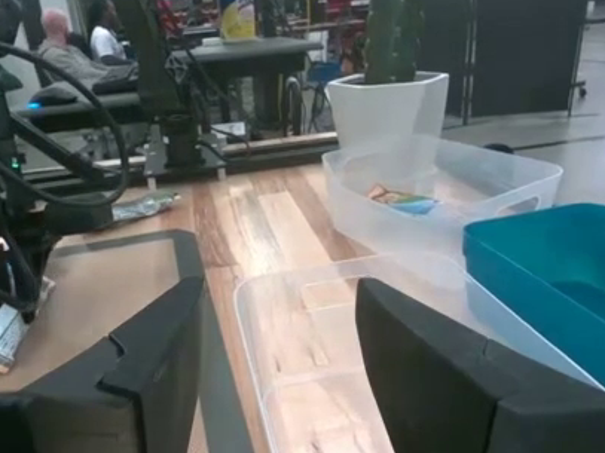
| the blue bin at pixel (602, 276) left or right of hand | Right. |
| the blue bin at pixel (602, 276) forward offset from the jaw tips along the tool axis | 248 mm. |
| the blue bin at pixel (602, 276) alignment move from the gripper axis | 283 mm right, 130 mm down. |
